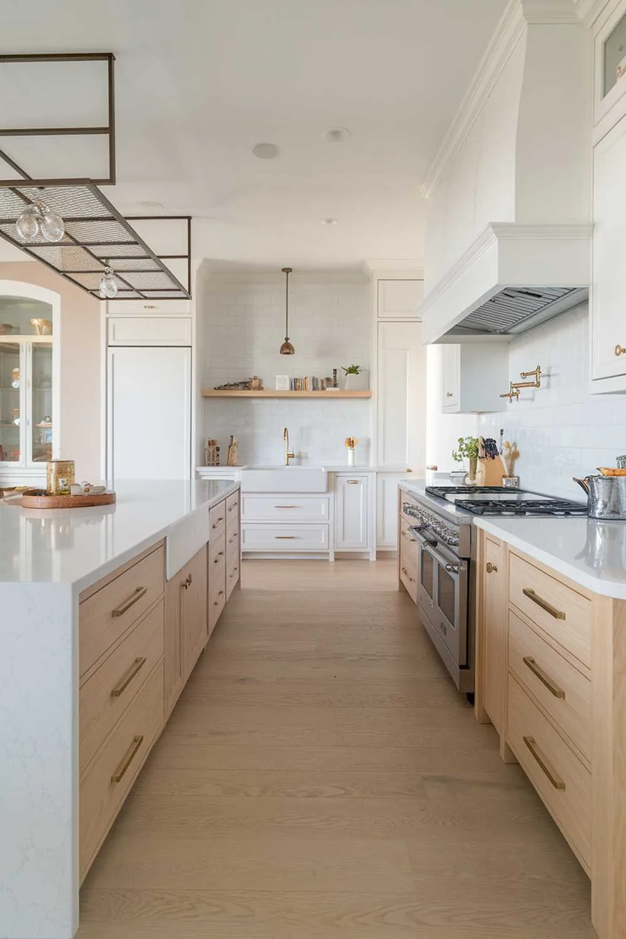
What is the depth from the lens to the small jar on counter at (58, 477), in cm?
250.2
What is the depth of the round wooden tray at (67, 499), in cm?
235.9
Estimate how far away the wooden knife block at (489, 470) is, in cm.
347.1
